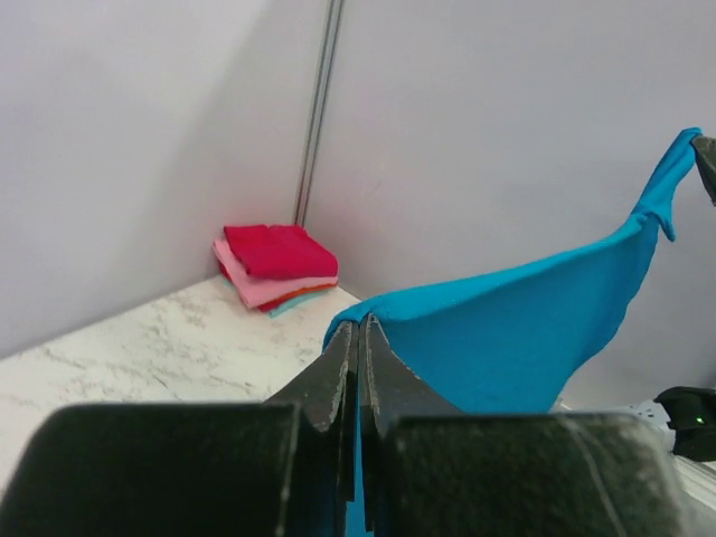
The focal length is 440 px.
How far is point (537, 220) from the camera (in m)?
0.882
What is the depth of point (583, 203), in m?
0.819
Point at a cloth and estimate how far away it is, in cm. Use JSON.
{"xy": [276, 252], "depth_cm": 102.7}
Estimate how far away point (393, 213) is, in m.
1.083
